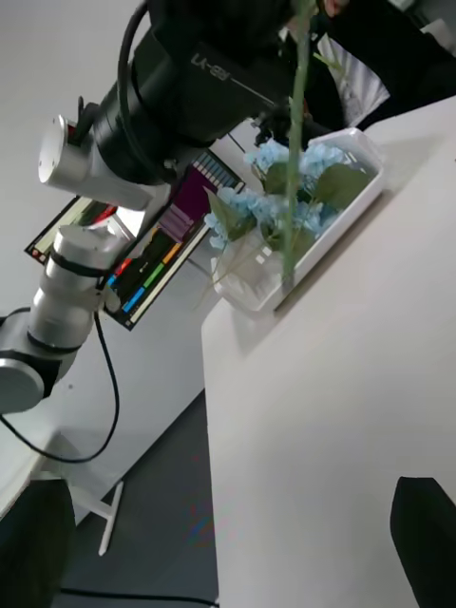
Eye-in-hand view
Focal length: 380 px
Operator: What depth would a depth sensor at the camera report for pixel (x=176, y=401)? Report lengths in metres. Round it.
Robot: 2.77 m.
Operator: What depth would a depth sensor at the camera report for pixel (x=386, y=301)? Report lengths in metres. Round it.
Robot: 0.46 m.
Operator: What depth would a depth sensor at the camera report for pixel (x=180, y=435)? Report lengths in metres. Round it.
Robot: 2.65 m.
